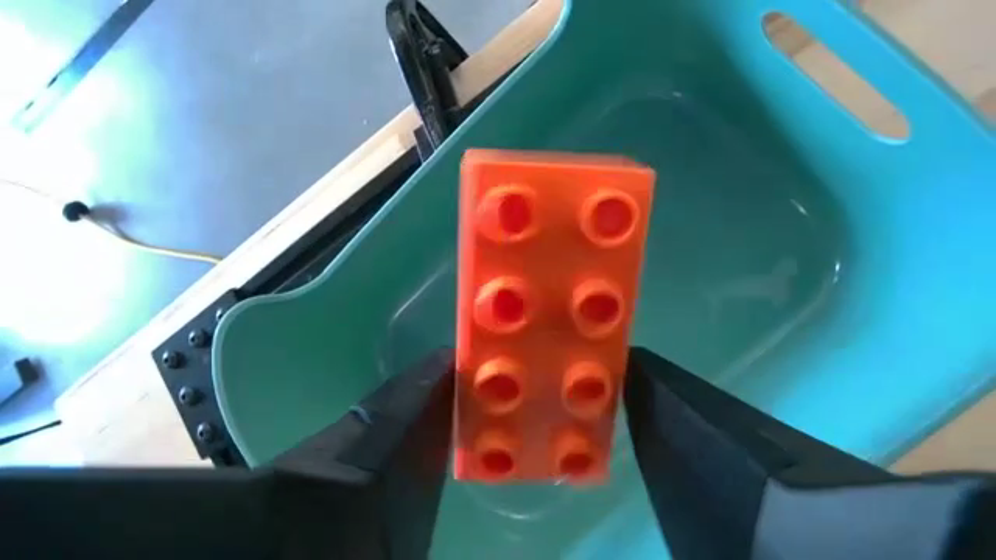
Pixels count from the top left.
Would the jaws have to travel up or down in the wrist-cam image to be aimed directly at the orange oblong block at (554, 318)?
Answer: up
